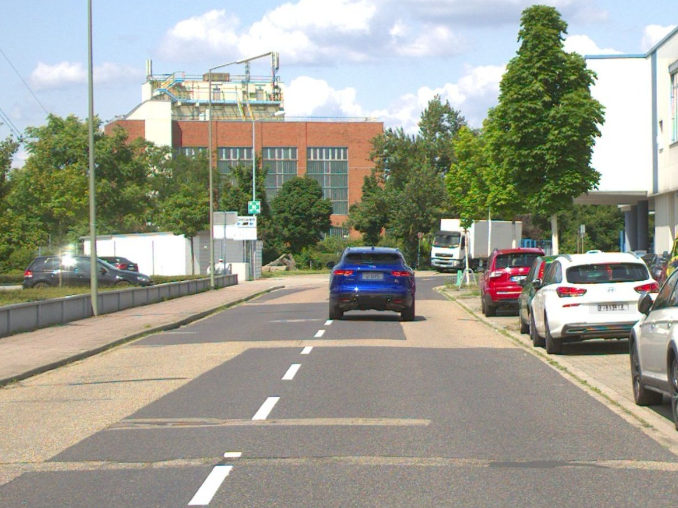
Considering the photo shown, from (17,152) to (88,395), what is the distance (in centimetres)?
2323

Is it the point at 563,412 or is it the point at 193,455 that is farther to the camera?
the point at 563,412

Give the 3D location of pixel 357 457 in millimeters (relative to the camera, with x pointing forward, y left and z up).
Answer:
(14461, -134, -1461)

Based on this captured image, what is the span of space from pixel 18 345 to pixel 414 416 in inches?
594

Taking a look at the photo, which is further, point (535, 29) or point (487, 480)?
point (535, 29)

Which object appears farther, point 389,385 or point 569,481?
point 389,385

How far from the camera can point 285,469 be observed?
13569mm

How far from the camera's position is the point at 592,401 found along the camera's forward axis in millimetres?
20281

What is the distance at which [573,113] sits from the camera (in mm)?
38698

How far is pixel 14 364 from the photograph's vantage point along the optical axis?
88.4 feet

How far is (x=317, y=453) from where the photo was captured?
1463 centimetres

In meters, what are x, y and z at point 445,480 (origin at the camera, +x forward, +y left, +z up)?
(13.01, -0.70, -1.47)

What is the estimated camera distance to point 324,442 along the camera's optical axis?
15.6 meters

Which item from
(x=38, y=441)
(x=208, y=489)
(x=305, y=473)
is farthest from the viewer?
(x=38, y=441)

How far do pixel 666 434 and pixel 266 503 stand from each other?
6.22 metres

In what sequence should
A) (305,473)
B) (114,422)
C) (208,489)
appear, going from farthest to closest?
(114,422) → (305,473) → (208,489)

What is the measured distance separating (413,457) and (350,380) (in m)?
8.48

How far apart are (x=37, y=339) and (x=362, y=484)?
70.6 feet

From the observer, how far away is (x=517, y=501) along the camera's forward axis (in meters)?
12.0

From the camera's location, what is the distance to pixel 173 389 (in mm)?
22250

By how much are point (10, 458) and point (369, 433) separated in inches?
122

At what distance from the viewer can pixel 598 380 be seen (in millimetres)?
23725

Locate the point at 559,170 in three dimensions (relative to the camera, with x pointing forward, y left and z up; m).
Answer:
(39.56, -4.37, 1.65)
